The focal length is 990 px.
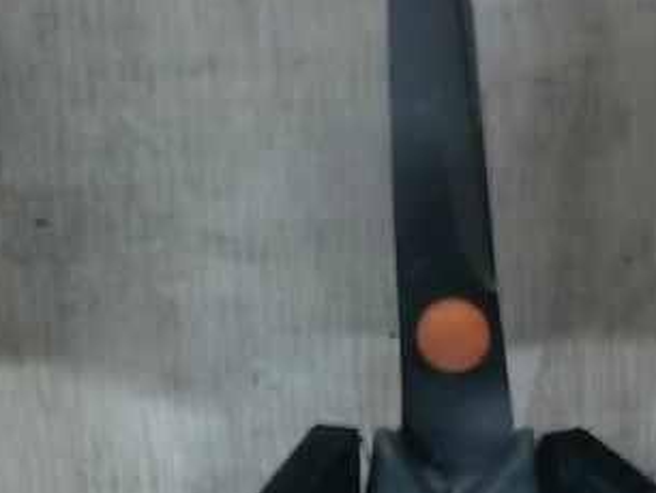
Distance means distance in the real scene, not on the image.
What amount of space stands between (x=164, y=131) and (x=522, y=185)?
0.199 ft

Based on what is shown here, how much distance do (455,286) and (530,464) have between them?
26 millimetres

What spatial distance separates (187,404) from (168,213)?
0.111 ft

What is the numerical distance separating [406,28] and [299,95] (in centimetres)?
3.1

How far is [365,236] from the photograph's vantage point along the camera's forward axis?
0.17 metres

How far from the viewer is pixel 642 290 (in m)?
0.17

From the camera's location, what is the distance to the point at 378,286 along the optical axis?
0.17 meters

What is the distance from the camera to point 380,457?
0.14 meters

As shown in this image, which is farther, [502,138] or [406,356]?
[502,138]

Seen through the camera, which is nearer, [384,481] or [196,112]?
[384,481]

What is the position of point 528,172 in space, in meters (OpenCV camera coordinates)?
(0.034, -0.013, 0.166)

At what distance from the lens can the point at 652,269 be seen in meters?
0.17

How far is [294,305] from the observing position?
172 mm

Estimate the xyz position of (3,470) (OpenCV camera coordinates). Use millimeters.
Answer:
(-56, 38, 176)

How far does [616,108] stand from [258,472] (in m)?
0.09

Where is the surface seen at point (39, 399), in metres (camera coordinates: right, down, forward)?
(-0.049, 0.026, 0.174)

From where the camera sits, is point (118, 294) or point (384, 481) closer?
point (384, 481)

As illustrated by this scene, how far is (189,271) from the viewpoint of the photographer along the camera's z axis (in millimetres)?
170

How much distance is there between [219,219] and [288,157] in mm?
16

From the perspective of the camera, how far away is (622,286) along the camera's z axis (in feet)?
0.56

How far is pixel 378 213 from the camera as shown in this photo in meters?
0.17
